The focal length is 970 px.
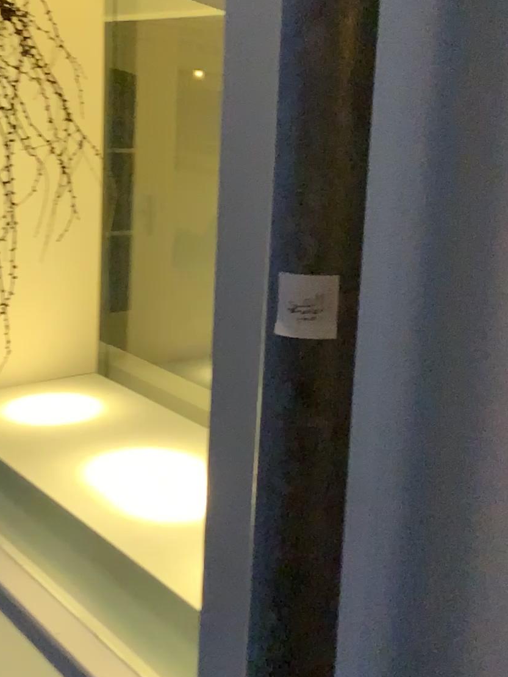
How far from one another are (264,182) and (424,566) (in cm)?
40

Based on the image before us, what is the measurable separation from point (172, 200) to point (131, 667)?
1246 mm

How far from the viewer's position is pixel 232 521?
1.10 meters

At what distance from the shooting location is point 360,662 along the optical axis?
95 centimetres

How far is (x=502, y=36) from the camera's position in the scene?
2.42 ft

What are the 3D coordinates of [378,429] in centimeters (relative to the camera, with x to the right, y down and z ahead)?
(12, 8, 91)

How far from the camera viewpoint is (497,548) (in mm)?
805

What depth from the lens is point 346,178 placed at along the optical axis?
723 mm

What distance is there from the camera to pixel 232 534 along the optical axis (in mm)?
1107

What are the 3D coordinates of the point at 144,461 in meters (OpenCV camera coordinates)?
(-0.23, 0.26, 2.13)

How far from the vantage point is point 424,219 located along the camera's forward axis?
2.68 ft

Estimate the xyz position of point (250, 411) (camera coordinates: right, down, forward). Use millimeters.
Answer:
(-4, 78, 1072)

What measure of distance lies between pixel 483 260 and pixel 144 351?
6.34ft

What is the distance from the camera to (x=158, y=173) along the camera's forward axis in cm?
263

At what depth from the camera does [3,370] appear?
8.16 ft

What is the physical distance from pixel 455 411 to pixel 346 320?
0.45 feet
